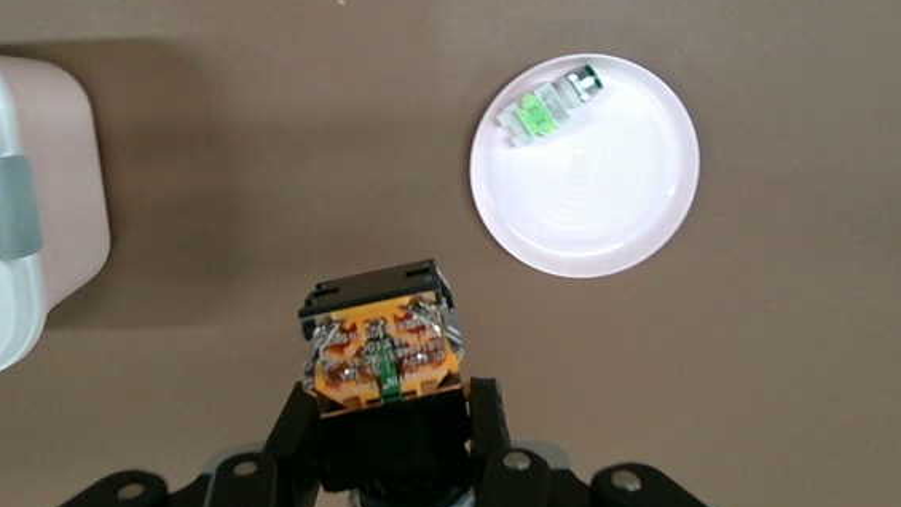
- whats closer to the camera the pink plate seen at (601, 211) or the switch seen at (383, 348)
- The switch.
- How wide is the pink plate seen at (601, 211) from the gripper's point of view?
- 18.7 cm.
